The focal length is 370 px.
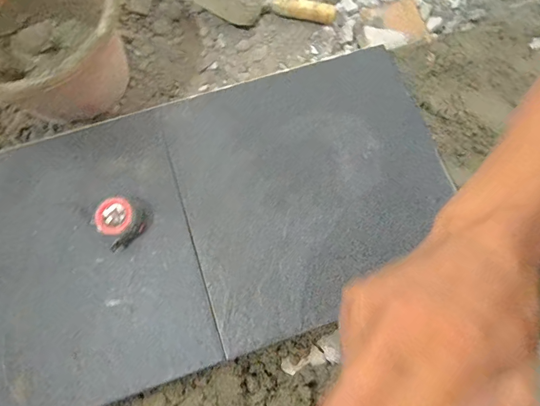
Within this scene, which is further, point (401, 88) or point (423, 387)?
point (401, 88)

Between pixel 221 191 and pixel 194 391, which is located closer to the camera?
pixel 194 391

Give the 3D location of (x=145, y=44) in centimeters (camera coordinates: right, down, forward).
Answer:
(-23.9, -30.6, 72.4)

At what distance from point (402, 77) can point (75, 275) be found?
609 mm

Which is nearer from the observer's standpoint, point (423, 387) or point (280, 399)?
point (423, 387)

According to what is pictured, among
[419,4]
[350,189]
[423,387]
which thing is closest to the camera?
[423,387]

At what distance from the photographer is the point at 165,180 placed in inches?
22.41

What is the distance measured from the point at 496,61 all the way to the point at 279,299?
22.76 inches

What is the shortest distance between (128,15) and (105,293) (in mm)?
546

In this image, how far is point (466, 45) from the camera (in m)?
0.68

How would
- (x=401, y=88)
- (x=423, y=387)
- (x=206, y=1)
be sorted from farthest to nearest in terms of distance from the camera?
1. (x=206, y=1)
2. (x=401, y=88)
3. (x=423, y=387)

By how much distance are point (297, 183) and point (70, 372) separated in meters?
0.40

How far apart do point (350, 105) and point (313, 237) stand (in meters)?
0.23

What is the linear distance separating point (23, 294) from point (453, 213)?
551 millimetres

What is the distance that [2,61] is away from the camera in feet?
2.09

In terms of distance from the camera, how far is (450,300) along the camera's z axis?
0.15m

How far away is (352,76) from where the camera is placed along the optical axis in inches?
24.50

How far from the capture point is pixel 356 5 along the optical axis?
78.8 centimetres

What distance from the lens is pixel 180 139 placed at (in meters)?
0.59

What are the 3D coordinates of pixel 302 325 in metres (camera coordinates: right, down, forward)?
(0.045, 0.166, 0.504)

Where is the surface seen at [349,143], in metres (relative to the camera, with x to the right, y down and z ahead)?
(0.126, -0.094, 0.586)

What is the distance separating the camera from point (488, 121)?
62.7 cm

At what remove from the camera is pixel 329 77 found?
24.19 inches
